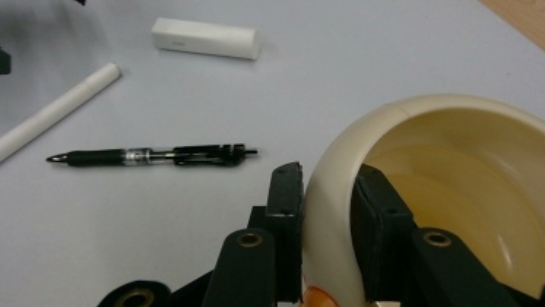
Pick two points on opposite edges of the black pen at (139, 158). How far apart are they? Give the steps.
True size ≈ 13.7 cm
Endpoints: (57, 162), (256, 154)
Apparent size = √((256 − 57)² + (162 − 154)²) = 199 px
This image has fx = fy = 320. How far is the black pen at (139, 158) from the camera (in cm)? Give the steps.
Depth = focal length × true size ÷ apparent size = 320 × 13.7 ÷ 199 = 22.0 cm
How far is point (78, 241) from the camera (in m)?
0.197
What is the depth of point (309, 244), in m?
0.079
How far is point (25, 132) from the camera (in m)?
0.226
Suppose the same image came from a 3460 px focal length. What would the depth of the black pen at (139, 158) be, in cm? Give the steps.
Depth = focal length × true size ÷ apparent size = 3460 × 13.7 ÷ 199 = 238.2 cm
